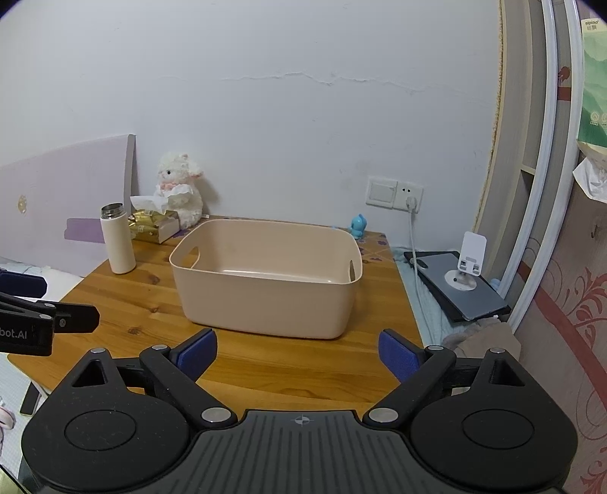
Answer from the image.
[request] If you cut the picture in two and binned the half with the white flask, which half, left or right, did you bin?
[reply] left
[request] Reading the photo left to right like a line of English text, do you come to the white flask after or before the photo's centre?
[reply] before
